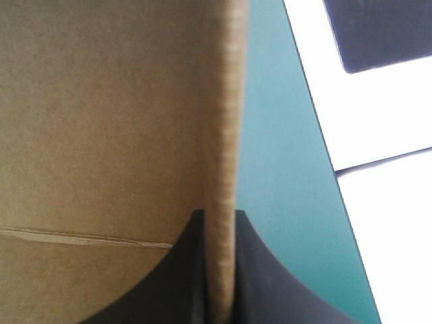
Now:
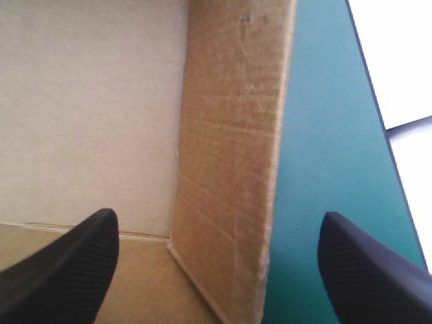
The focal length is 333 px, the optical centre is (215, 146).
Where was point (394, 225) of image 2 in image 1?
[337, 221]
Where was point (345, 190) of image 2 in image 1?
[304, 194]
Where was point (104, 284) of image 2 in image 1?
on the gripper
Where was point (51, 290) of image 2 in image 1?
on the gripper
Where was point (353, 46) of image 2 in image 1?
[309, 96]
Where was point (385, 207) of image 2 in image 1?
[330, 208]
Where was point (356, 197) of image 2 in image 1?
[311, 200]
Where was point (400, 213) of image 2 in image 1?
[341, 213]
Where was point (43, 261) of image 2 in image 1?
on the gripper
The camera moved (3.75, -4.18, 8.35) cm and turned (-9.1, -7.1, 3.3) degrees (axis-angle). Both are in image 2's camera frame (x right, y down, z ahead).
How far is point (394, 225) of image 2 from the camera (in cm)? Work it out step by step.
Same point in image 1: (337, 221)
Lens distortion: small
Without the rotation = (337, 221) rotated by (9.1, 7.1, -3.3) degrees = (386, 161)
Shift in y = 161 - 225 = -64 px
Pixels from centre = 161 - 146 = 15 px
Depth = (focal length · move down - pixels from centre · move ahead) / shift = (333 · (-4.18) - 15 · 8.35) / (-64) = (-1391.94 - 125.25) / (-64) = -1517.19 / (-64) = 23.7 cm
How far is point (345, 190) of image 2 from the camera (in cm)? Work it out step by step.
Same point in image 1: (304, 194)
Lens distortion: small
Without the rotation = (304, 194) rotated by (9.1, 7.1, -3.3) degrees = (350, 135)
Shift in y = 135 - 190 = -55 px
Pixels from centre = 135 - 146 = -11 px
Depth = (focal length · move down - pixels from centre · move ahead) / shift = (333 · (-4.18) - (-11) · 8.35) / (-55) = (-1391.94 - (-91.85)) / (-55) = -1300.09 / (-55) = 23.6 cm
